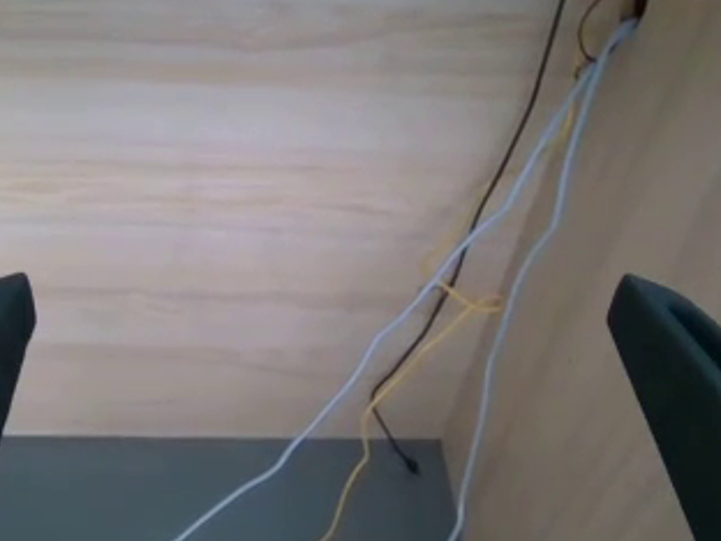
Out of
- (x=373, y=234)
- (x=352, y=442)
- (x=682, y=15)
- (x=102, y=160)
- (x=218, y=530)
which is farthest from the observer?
(x=352, y=442)

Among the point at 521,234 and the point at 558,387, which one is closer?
the point at 558,387

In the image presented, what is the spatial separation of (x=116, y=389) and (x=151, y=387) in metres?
0.050

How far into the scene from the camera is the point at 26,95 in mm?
773

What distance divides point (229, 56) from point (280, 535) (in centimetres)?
65.6

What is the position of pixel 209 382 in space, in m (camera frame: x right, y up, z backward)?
(-0.215, -0.163, -1.088)

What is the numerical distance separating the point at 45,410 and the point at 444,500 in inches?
23.68

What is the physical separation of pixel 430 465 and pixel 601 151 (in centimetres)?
58.1

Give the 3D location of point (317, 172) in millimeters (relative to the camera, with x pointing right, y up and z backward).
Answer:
(-48, 104, -879)

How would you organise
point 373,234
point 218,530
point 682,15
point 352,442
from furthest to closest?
point 352,442 → point 218,530 → point 373,234 → point 682,15

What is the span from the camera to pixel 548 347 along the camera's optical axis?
88.9cm

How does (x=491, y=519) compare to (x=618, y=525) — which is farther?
(x=491, y=519)

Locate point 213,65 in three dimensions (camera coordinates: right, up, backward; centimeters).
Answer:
(-14.6, 19.9, -78.1)

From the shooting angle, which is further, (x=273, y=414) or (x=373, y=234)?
(x=273, y=414)

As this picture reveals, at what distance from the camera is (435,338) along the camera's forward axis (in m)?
1.070

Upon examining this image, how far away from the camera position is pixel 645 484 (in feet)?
2.320

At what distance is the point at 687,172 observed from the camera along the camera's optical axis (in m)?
0.678

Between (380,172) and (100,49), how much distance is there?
322 mm

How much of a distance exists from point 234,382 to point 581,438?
489 mm

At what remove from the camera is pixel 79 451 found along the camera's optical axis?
111.5 cm

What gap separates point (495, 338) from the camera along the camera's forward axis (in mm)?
1027

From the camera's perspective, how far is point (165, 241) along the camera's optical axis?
0.915 m

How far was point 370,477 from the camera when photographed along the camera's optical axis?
116.0cm
